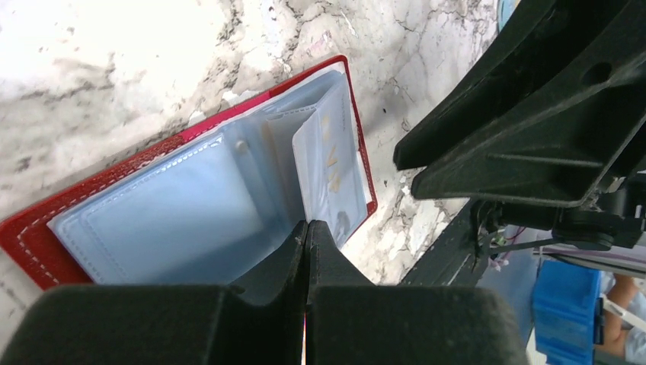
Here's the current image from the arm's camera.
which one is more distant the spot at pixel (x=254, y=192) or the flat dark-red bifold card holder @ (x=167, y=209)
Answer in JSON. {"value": "spot at pixel (x=254, y=192)"}
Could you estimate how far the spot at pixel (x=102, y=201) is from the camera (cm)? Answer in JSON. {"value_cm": 10.4}
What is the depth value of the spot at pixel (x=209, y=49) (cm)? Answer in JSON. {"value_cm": 12.9}
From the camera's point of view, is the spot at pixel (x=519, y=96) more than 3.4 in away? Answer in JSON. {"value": true}
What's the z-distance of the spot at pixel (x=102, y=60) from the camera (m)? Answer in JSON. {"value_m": 0.103}
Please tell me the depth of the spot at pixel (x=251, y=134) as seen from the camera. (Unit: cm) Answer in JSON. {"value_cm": 14.0}
